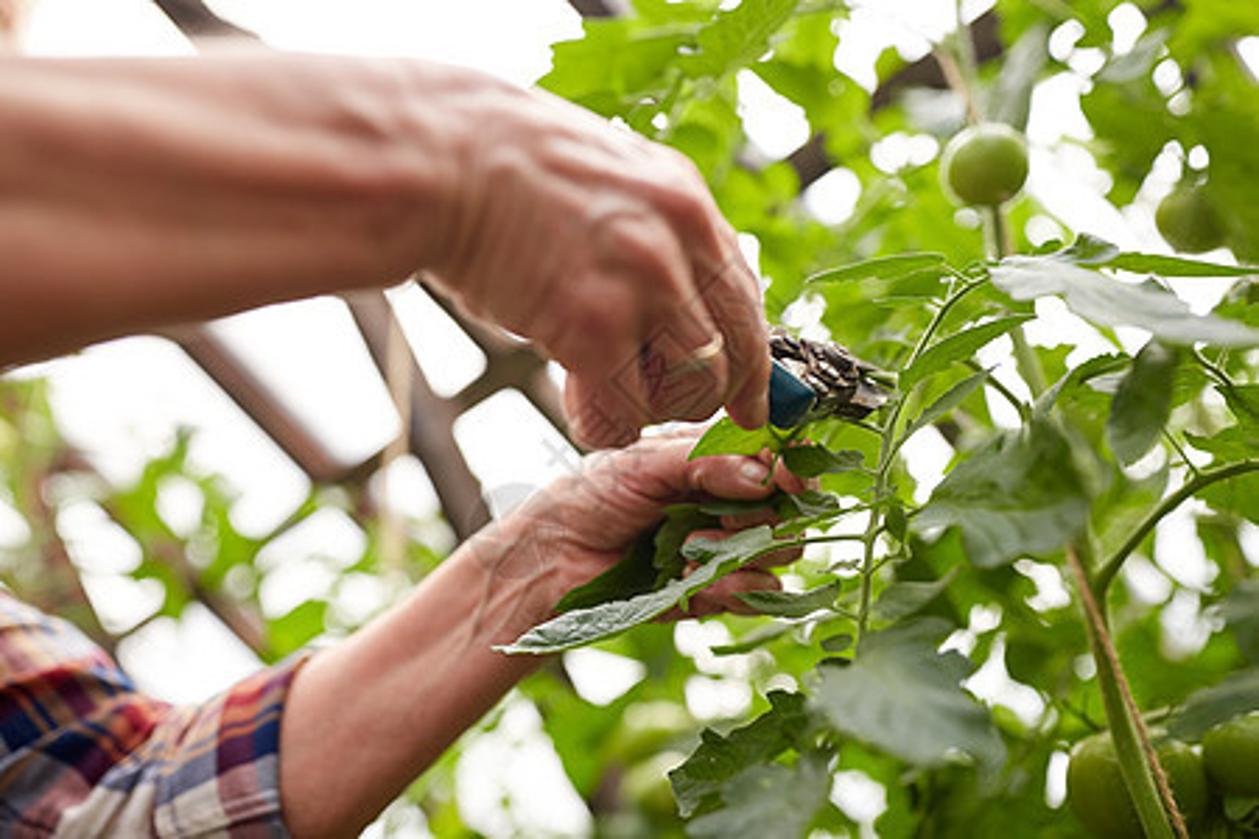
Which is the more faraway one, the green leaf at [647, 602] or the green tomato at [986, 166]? Depth comparison of the green leaf at [647, 602] and the green tomato at [986, 166]: the farther is the green tomato.
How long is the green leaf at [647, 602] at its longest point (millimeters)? Lengthwise, the green leaf at [647, 602] comes in at around 124 millimeters.
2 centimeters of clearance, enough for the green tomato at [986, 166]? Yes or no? no
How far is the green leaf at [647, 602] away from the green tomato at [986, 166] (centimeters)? Measured point to point, the green leaf at [647, 602] and the green tomato at [986, 166] are 35.1 centimeters apart.
